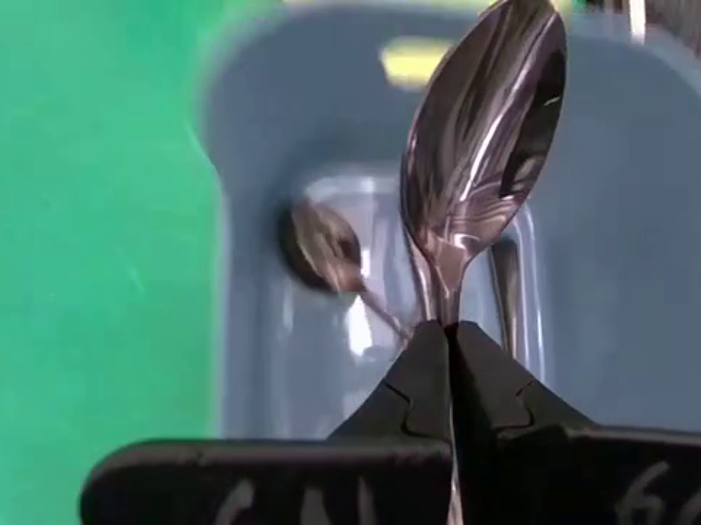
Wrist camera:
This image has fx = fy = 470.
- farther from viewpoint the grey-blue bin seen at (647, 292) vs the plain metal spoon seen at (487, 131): grey-blue bin
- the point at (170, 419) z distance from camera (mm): 238
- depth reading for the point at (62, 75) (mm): 256
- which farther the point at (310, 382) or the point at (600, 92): point at (310, 382)
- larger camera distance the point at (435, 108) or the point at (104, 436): point at (104, 436)
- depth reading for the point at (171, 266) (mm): 249
